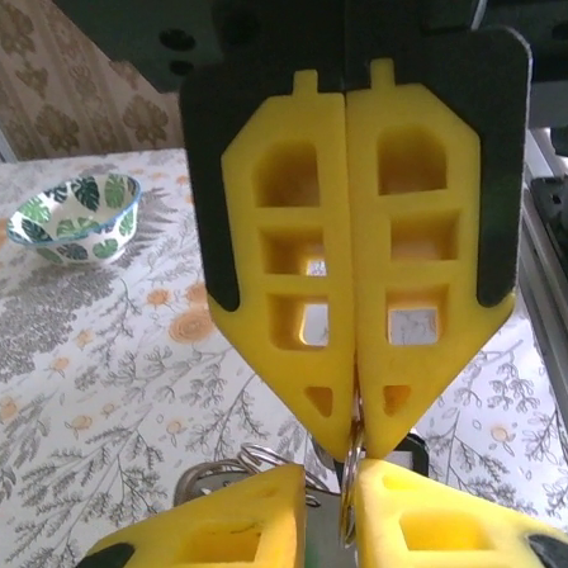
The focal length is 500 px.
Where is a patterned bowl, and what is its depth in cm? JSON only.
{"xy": [80, 221], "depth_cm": 50.3}
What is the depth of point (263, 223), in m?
0.079
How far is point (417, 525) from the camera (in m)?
0.072
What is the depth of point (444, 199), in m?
0.074
